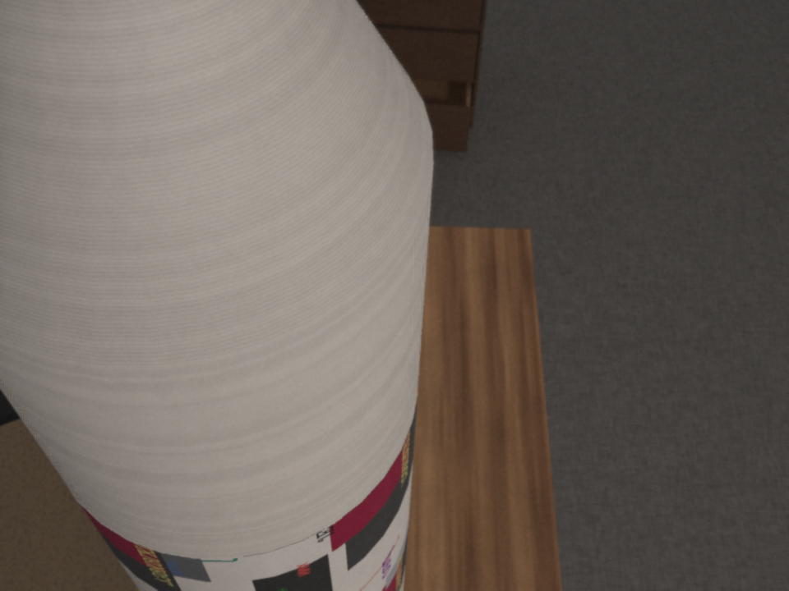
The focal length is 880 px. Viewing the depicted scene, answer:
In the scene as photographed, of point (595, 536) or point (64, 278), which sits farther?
point (595, 536)

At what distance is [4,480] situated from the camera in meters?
0.355

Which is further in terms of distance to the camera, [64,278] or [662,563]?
[662,563]

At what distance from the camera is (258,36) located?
11.1cm

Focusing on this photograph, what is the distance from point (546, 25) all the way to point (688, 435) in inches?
42.45

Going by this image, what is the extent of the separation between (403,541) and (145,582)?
0.080m

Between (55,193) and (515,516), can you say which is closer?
(55,193)

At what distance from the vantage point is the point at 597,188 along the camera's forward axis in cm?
175.3

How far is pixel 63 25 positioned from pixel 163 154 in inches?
0.73

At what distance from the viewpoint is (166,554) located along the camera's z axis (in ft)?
0.611

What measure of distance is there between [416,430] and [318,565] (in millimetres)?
175

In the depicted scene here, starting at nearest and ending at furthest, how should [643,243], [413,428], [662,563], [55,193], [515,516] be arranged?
[55,193], [413,428], [515,516], [662,563], [643,243]

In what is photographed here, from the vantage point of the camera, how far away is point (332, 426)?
15.6cm

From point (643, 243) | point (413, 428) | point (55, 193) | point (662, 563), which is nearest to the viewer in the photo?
point (55, 193)

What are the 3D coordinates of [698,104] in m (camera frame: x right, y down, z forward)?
(0.660, -0.415, 1.905)

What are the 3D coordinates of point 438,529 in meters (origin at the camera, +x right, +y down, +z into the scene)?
(0.018, 0.094, 0.350)

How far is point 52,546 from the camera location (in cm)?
34.0

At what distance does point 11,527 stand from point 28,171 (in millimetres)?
276

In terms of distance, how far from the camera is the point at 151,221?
0.114m

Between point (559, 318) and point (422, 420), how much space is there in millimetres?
1219

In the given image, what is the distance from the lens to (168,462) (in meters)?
0.148

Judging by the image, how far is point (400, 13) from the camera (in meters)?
1.624

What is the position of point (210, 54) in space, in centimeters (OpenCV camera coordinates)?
(-2.3, -3.0, 10.8)
